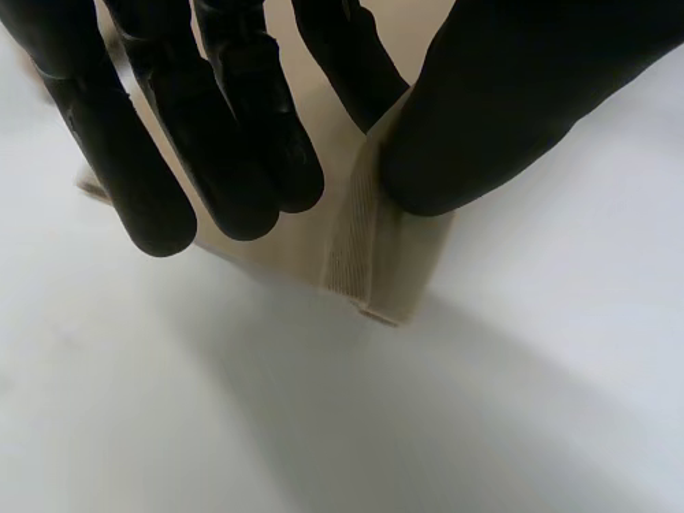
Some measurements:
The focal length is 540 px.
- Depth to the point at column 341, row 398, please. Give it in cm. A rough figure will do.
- 21 centimetres
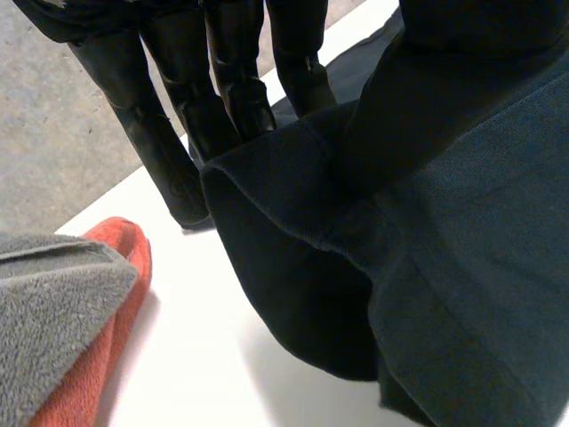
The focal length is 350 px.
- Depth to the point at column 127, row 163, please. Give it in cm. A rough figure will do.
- 65 centimetres
